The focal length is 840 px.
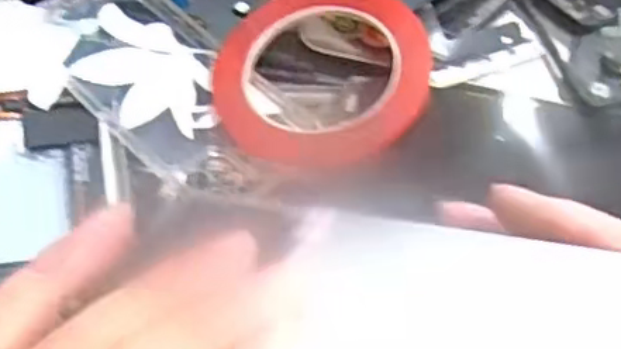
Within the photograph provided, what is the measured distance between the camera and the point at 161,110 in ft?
1.402

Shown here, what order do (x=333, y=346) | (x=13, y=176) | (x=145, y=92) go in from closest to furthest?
1. (x=333, y=346)
2. (x=13, y=176)
3. (x=145, y=92)

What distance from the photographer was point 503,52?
450 millimetres

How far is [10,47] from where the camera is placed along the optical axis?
0.435 meters

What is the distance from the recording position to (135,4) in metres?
0.470

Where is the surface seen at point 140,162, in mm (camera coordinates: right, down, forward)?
(-83, -6, 407)

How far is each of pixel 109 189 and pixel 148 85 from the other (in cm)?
6.8

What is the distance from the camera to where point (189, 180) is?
41.2 centimetres

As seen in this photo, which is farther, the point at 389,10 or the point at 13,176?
the point at 389,10

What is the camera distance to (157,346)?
0.173 m

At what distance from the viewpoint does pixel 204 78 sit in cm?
44.7

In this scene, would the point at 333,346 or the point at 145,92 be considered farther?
the point at 145,92

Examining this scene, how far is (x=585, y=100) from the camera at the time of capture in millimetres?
429

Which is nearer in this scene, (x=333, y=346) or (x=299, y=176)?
(x=333, y=346)

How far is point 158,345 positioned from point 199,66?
0.962ft

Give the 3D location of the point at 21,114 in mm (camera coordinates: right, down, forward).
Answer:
(-141, -29, 411)

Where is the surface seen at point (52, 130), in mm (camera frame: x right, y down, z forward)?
(-125, -22, 409)

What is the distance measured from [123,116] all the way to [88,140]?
22mm

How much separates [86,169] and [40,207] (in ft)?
0.091

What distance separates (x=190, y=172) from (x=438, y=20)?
156mm

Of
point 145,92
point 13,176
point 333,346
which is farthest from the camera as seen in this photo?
point 145,92

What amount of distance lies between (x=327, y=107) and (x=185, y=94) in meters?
0.076

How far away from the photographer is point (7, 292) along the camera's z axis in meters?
0.193
